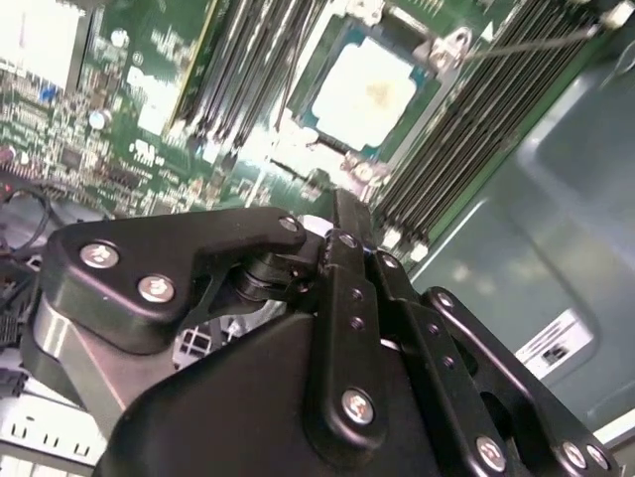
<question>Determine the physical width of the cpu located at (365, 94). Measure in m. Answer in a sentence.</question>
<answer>The width of the cpu located at (365, 94) is 0.04 metres.</answer>
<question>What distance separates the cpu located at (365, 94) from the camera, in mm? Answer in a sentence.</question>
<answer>The cpu located at (365, 94) lies at roughly 203 millimetres from the camera.</answer>
